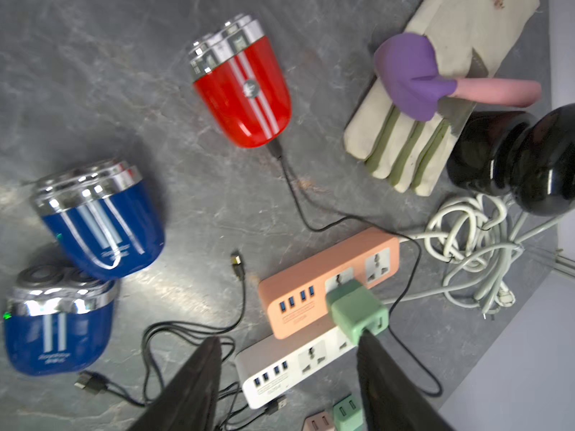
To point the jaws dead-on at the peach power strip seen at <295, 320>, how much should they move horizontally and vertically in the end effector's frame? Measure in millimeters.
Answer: Right: 10 millimeters / down: 107 millimeters.
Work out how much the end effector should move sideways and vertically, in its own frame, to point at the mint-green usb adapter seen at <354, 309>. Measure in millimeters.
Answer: Right: 63 millimeters / down: 85 millimeters.
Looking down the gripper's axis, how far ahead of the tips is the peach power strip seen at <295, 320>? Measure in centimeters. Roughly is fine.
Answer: 10 centimeters.
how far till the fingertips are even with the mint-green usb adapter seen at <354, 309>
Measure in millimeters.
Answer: 96 millimeters.
